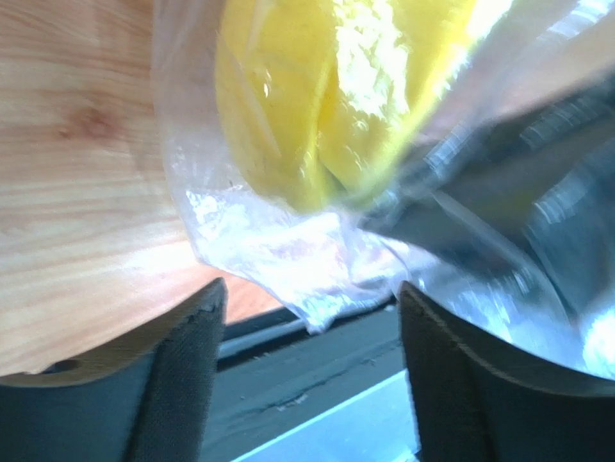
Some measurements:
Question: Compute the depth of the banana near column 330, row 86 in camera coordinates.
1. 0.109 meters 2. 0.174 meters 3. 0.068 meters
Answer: 1. 0.109 meters

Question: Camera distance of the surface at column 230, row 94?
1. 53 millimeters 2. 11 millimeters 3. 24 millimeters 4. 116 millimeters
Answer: 4. 116 millimeters

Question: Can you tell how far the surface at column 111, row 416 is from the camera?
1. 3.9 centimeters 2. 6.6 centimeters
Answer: 2. 6.6 centimeters

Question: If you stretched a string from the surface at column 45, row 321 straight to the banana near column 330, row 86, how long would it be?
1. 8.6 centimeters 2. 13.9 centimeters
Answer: 2. 13.9 centimeters

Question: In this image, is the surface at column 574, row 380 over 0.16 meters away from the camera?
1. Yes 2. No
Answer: 2. No

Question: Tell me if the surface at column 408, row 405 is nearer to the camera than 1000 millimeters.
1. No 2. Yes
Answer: 2. Yes

